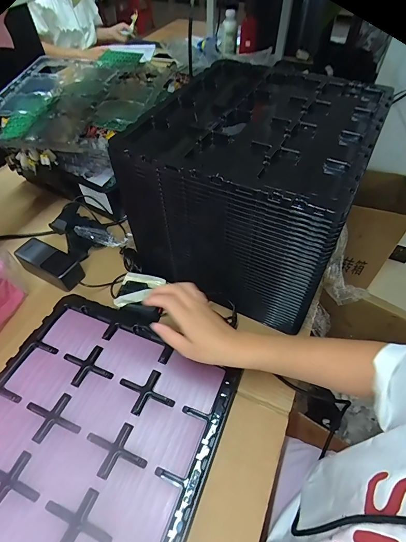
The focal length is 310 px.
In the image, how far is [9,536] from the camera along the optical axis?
362 mm

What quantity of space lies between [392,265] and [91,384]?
5.347 ft

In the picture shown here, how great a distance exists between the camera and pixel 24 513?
376mm

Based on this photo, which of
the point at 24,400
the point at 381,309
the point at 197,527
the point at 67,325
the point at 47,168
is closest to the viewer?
the point at 197,527

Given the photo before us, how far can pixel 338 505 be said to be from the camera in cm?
33.8

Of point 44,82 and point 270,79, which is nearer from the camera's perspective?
point 270,79

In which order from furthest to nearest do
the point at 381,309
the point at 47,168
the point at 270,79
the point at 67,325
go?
1. the point at 381,309
2. the point at 47,168
3. the point at 270,79
4. the point at 67,325

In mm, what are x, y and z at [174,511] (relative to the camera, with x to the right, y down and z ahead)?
(-33, 283, 370)

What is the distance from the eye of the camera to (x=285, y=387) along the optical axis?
487 millimetres

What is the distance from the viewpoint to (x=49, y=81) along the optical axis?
2.425 feet

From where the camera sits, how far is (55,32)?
1.299 m

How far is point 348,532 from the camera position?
0.893ft

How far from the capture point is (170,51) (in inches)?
33.95

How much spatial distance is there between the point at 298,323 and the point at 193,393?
20.3 centimetres

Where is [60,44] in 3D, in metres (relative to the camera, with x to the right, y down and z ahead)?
(-0.607, -0.967, 1.342)

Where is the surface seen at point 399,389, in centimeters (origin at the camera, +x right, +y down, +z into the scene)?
(22.5, 13.6, 36.0)

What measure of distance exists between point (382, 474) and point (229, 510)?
0.220m

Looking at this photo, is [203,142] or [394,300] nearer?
[203,142]

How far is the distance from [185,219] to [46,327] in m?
0.299

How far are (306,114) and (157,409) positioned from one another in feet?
1.680

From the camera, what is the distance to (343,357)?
1.385ft

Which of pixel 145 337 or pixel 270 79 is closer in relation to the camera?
pixel 145 337

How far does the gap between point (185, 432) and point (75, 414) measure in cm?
15.8
